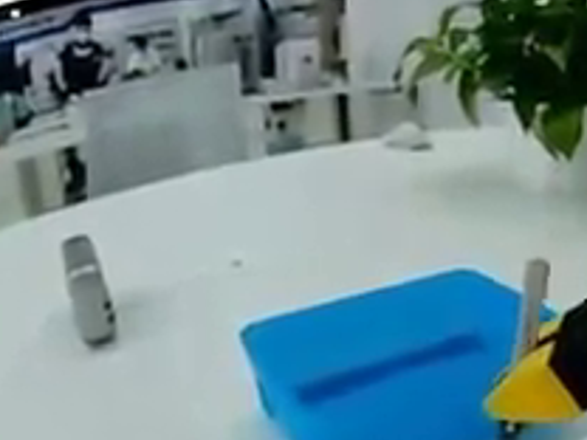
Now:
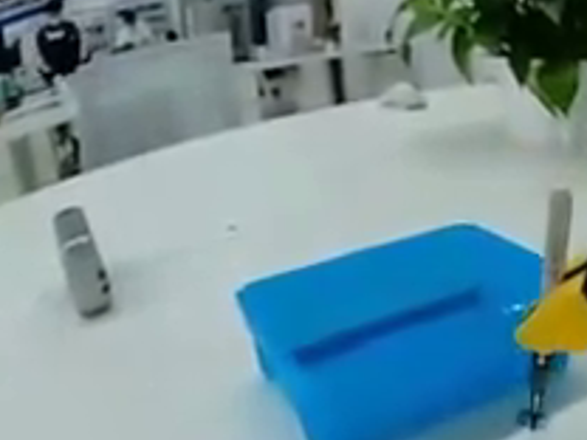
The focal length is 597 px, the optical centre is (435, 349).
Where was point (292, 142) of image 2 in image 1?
[297, 178]
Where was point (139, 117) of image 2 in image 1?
[147, 145]
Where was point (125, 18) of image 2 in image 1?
[136, 44]
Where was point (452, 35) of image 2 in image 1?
[459, 77]
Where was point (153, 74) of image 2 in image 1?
[162, 102]
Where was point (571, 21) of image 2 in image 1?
[576, 66]
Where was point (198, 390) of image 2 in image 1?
[201, 425]
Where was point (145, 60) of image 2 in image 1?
[154, 88]
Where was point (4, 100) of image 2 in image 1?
[12, 119]
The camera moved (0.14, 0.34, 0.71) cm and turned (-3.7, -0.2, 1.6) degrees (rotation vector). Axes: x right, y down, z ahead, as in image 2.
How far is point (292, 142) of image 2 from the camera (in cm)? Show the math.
Match in image 1: (297, 178)
Lens distortion: too large to triangulate
Depth ~ 87.6 cm
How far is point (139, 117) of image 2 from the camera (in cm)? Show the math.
Match in image 1: (147, 145)
Lens distortion: too large to triangulate
Depth ~ 134.6 cm
